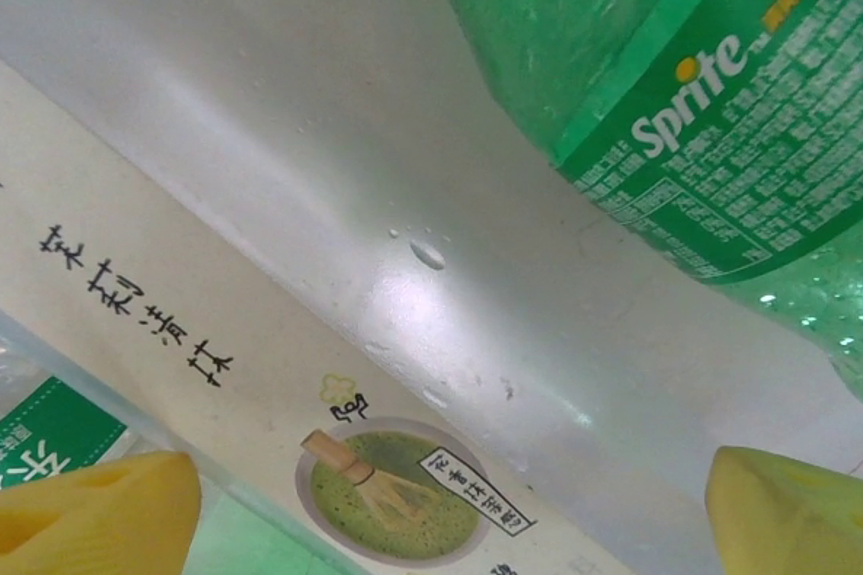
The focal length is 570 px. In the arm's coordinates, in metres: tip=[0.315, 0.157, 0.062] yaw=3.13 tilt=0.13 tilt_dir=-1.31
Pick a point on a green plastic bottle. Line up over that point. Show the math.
Green plastic bottle: pixel (709, 76)
Going straight down, the gripper lands at: (457, 345)
Offset right in the image: about 0.030 m
Offset up in the image: about 0.062 m
Image right, in the arm's axes = (cos(yaw), sin(yaw)) = (cos(3.13), sin(3.13)) = (-1.000, 0.012)
Image up, in the arm's axes = (-sin(yaw), cos(yaw)) = (-0.012, -1.000)
Move = offset right * image right + offset up * image up = 0.030 * (-1.000, 0.012) + 0.062 * (-0.012, -1.000) = (-0.031, -0.062) m
New position = tip + move = (0.315, 0.157) + (-0.031, -0.062) = (0.284, 0.095) m
Length of the move = sqrt((-0.031)^2 + (-0.062)^2) = 0.069 m
Lined up to begin with (within 0.02 m)? 0.069 >= 0.02, so no
